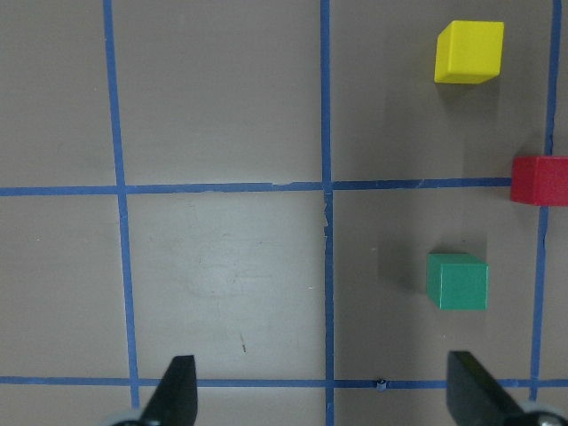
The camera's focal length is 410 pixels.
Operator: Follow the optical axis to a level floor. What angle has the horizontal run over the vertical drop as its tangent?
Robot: 8°
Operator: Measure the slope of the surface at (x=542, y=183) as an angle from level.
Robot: 3°
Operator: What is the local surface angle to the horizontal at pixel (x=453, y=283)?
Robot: 2°
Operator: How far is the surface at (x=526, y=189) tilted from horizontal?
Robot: 90°
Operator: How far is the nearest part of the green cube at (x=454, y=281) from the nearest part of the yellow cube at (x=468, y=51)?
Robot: 176 mm
